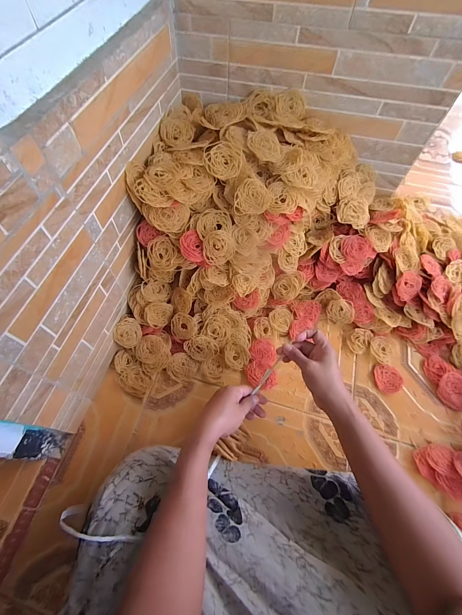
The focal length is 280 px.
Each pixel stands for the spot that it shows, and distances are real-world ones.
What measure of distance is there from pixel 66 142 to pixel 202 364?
438 millimetres

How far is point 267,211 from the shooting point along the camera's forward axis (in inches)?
19.71

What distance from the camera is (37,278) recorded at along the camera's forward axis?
0.33 m

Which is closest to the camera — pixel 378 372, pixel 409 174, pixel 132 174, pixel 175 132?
pixel 132 174

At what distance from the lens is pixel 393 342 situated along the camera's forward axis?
62.5cm

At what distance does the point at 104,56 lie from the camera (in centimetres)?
34.9

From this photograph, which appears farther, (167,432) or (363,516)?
(167,432)

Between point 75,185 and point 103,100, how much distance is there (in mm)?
124

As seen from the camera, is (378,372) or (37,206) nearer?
(37,206)

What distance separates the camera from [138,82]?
426mm

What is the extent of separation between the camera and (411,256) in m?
0.64

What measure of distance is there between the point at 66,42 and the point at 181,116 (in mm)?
250

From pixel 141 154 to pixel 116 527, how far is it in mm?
582

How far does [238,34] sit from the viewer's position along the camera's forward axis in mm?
486

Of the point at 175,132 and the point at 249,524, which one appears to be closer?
the point at 249,524

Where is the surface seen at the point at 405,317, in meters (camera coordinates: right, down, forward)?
(0.381, 0.021, 0.643)

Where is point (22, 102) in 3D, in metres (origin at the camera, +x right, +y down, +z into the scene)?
(-0.218, -0.213, 0.274)

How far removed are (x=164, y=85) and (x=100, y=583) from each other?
29.91 inches

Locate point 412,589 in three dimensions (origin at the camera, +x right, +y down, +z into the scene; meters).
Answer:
(0.195, 0.308, 0.321)

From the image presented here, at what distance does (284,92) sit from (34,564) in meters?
0.93

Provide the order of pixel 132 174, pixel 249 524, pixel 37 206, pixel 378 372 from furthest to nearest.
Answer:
pixel 378 372
pixel 132 174
pixel 249 524
pixel 37 206

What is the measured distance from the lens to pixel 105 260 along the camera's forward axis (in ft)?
1.52

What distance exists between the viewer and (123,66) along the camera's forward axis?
0.39 m
